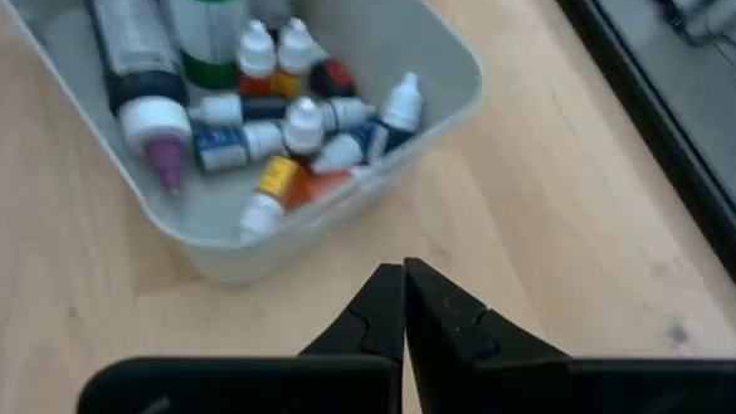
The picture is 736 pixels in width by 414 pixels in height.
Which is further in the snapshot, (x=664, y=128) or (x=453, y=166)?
(x=664, y=128)

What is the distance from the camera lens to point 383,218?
219mm

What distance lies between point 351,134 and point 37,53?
166 millimetres

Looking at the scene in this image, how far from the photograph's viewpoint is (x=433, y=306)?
0.08 m

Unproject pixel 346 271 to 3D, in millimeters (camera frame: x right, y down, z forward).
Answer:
(-11, 32, 201)

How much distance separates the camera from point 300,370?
1.39 inches

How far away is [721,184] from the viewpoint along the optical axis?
0.28 m

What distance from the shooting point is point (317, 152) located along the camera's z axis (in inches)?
7.93

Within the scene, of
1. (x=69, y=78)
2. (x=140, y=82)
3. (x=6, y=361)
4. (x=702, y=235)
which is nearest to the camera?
(x=6, y=361)

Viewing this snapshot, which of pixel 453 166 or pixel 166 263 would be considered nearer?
pixel 166 263

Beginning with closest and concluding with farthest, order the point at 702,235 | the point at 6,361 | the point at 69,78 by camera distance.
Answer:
the point at 6,361 → the point at 69,78 → the point at 702,235

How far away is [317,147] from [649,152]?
25.6 centimetres

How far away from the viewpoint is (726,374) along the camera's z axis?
3.6 cm

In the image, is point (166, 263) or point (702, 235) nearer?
point (166, 263)

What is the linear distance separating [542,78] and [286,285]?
0.24 meters

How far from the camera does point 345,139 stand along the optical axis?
20.1 centimetres

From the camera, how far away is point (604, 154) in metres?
0.29

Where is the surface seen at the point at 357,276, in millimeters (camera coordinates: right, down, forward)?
(-5, 34, 202)

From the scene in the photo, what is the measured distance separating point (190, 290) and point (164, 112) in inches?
3.13

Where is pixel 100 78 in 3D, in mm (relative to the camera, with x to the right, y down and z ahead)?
(-137, -65, 204)

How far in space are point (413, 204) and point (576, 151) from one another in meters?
0.14

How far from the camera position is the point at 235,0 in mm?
189
